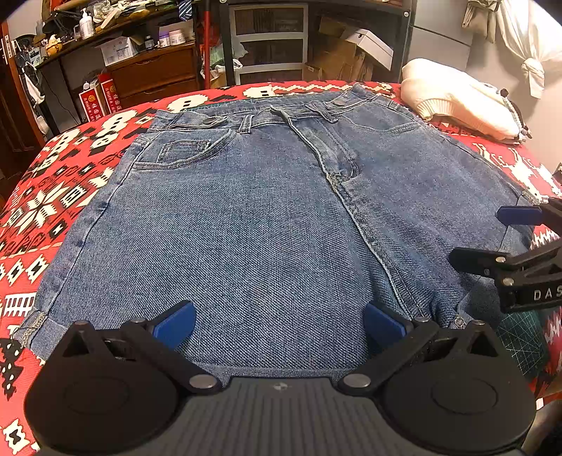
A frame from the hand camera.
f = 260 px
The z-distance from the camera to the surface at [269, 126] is 27.0 cm.
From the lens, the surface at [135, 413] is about 4.3 cm away.
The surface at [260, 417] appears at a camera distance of 4.9 cm.
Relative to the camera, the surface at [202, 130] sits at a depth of 27.5 cm.
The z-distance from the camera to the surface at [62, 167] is 27.7 cm.
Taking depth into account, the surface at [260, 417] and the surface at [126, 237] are 18.8 cm apart.
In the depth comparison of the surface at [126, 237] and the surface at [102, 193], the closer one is the surface at [126, 237].
